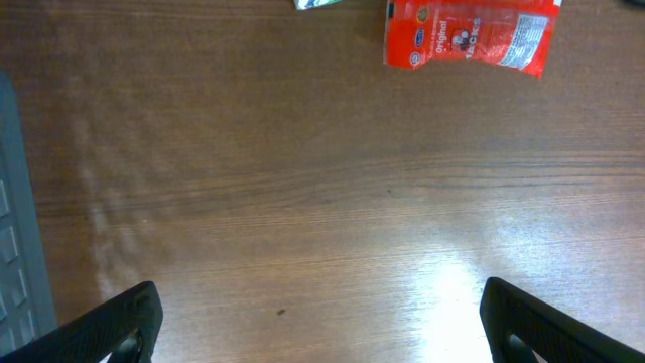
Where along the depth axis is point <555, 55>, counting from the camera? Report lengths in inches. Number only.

12.5

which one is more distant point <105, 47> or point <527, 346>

point <105, 47>

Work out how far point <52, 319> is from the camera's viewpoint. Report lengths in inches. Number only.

12.3

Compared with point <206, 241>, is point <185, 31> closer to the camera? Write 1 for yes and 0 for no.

1

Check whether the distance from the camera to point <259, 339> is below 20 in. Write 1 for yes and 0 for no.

1

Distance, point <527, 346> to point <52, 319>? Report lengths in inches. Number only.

15.7

